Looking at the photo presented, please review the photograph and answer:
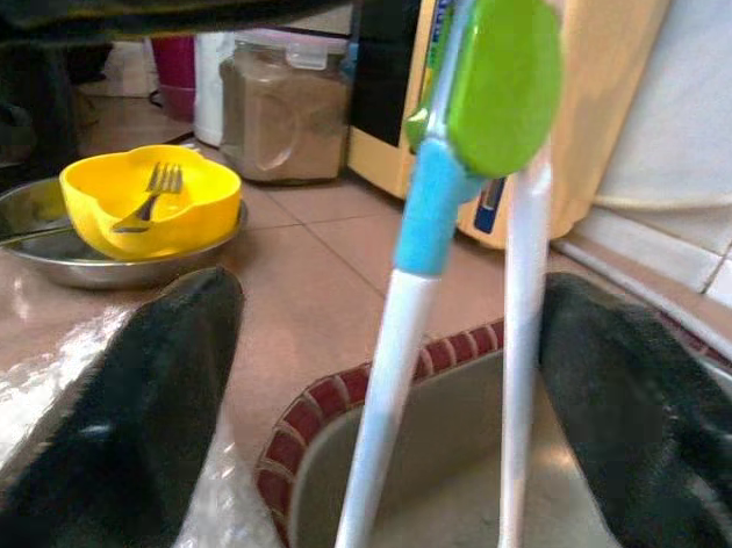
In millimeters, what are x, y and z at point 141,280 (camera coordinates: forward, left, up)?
(276, 135, -4)

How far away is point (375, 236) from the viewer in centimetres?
40.2

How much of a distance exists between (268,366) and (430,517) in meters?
0.181

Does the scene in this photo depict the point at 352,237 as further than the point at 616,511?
Yes

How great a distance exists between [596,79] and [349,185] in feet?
0.847

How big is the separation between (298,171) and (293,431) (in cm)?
30.9

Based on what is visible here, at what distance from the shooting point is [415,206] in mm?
68

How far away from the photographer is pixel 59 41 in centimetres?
6.4

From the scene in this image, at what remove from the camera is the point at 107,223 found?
9.66 inches

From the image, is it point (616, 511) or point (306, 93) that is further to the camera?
point (306, 93)

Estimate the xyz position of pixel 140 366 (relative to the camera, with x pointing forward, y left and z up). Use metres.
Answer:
(0.062, 0.030, -0.012)

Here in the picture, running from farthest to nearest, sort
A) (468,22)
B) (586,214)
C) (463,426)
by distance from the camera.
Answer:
(586,214), (463,426), (468,22)

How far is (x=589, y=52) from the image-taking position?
309 mm

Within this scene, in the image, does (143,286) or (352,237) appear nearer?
(143,286)

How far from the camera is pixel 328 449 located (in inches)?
9.08

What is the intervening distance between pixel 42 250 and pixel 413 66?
1.002 feet

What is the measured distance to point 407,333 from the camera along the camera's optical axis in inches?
2.90

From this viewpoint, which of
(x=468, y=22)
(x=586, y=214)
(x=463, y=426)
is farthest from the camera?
(x=586, y=214)

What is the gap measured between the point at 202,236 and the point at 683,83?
39.9 cm

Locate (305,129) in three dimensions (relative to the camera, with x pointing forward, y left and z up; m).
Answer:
(0.447, 0.060, 0.140)

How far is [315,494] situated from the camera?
221 mm

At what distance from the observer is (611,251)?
1.440 ft

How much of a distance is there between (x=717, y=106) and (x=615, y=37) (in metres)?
0.118
